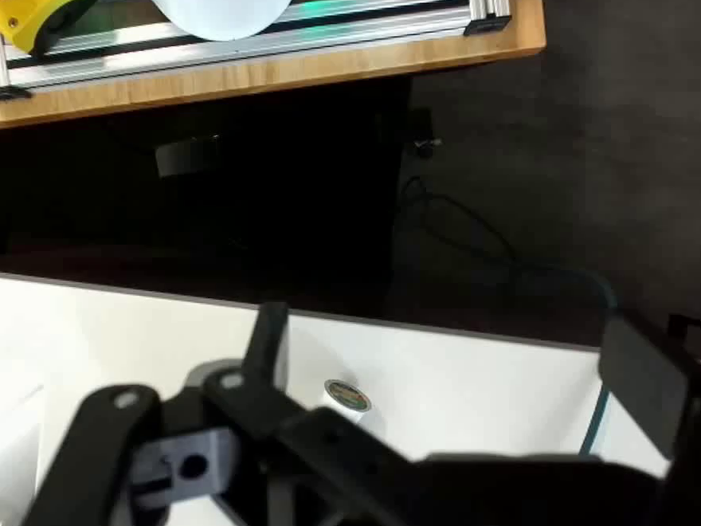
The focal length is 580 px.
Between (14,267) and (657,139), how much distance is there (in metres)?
1.35

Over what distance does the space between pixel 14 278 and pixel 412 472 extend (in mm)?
586

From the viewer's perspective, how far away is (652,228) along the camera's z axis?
1.41 m

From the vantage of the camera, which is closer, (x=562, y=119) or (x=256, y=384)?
(x=256, y=384)

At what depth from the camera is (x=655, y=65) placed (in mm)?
1374

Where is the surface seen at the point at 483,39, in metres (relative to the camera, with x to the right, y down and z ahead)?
(0.121, -0.204, 0.540)

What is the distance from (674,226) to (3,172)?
5.305 feet

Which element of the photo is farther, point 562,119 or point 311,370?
point 562,119

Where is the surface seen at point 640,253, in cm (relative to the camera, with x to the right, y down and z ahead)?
(69.1, -2.3, 141.6)

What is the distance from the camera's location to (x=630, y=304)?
4.674 feet

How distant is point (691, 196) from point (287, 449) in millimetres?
1557

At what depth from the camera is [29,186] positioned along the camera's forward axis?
55.12 inches

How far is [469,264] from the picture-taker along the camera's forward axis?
1414 millimetres

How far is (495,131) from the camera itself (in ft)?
4.54

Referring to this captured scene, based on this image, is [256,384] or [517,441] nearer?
[256,384]

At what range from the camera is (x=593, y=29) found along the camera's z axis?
1.37 metres

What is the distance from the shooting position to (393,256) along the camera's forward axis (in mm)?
1415

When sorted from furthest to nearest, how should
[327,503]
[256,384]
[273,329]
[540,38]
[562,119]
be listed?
[562,119] → [540,38] → [273,329] → [256,384] → [327,503]

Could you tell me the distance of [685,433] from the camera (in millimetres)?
96

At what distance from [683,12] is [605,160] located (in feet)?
1.21

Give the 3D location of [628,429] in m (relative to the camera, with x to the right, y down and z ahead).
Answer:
(0.269, 0.162, 0.576)

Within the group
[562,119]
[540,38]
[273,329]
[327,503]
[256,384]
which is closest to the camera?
[327,503]

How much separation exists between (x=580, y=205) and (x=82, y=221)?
1194 millimetres
